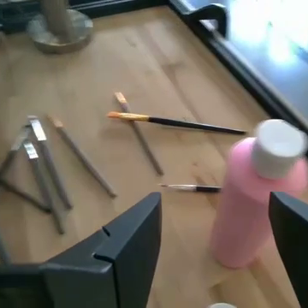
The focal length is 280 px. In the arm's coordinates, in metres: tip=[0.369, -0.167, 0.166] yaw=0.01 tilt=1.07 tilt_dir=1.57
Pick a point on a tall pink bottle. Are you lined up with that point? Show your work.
Tall pink bottle: at (255, 203)
Where the gripper would land if lowered straight down: (202, 304)
Offset right in the picture ≈ 0.024 m
Offset up in the picture ≈ 0.025 m
Picture right, in the arm's axes = (cos(yaw), sin(yaw)) = (cos(0.01), sin(0.01)) = (1.000, 0.010)
Picture up, in the arm's axes = (-sin(yaw), cos(yaw)) = (-0.010, 1.000)
Move = offset right × picture right + offset up × picture up = 0.024 × (1.000, 0.010) + 0.025 × (-0.010, 1.000) = (0.024, 0.025) m
Target = tip + move = (0.369, -0.167) + (0.024, 0.025) = (0.393, -0.142) m
Distance to move = √(0.024² + 0.025²) = 0.035 m
Lined up (within 0.02 m)? 0.035 ≥ 0.02, so no
